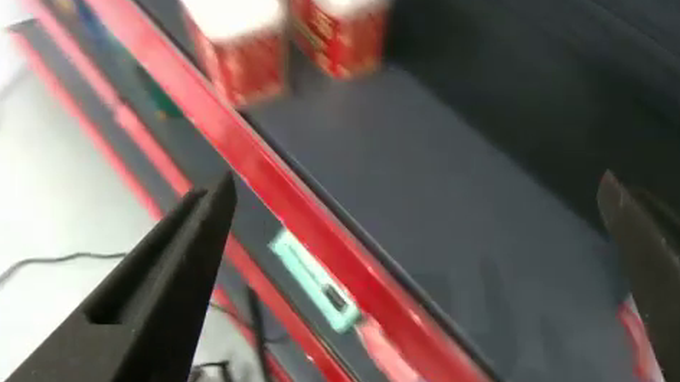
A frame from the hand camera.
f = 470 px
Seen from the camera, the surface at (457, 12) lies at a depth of 46.2 cm.
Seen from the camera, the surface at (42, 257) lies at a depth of 128.7 cm.
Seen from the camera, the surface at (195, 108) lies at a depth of 41.5 cm.
